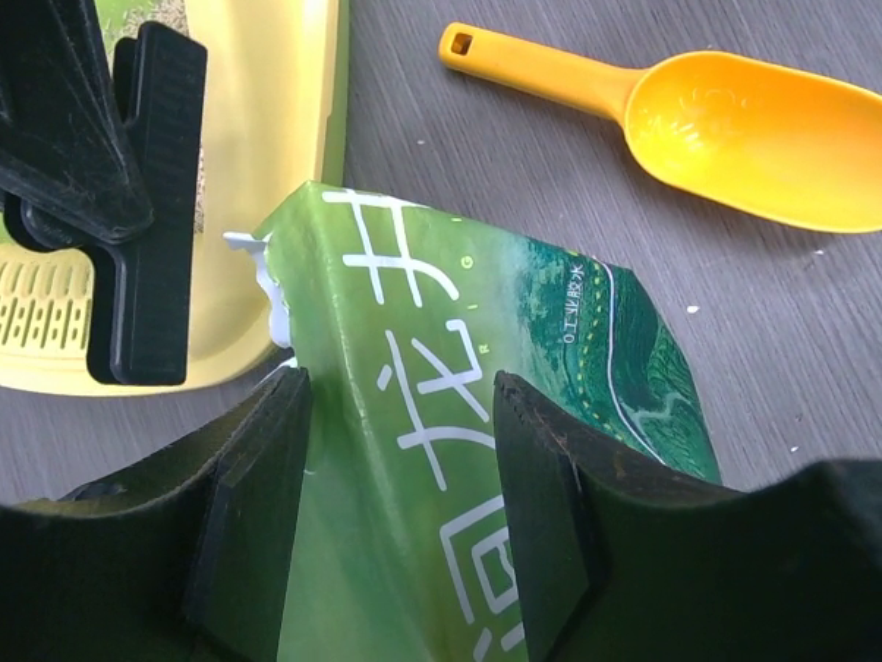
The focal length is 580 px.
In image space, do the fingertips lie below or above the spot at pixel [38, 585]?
above

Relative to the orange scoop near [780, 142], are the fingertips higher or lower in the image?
lower

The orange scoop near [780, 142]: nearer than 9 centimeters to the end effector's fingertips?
no

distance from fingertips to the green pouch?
around 2 centimeters

